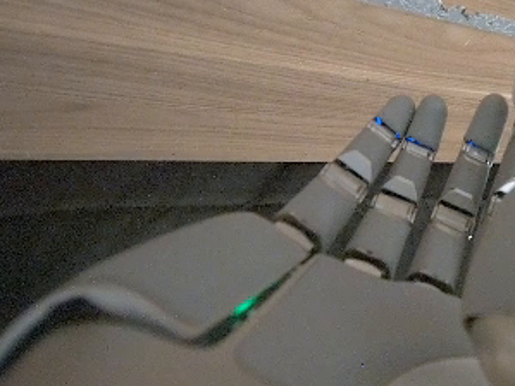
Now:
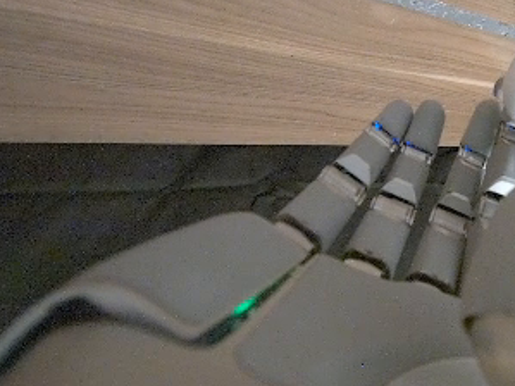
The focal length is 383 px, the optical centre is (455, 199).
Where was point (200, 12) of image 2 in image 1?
[285, 42]
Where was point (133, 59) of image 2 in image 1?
[224, 86]
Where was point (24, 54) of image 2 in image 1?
[134, 84]
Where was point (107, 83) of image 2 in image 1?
[201, 108]
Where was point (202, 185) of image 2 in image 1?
[278, 200]
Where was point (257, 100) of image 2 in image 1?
[331, 121]
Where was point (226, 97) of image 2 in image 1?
[303, 119]
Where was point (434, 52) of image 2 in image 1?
[506, 71]
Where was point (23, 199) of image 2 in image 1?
[128, 212]
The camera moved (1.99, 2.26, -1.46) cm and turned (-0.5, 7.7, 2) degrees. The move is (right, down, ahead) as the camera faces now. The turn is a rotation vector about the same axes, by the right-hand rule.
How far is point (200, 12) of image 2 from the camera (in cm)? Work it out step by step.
Match in image 1: (285, 42)
Lens distortion: small, but non-square pixels can throw off triangulation
Depth ≈ 32.8 cm
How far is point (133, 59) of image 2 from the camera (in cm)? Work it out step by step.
Match in image 1: (224, 86)
Lens distortion: small, but non-square pixels can throw off triangulation
Depth ≈ 34.3 cm
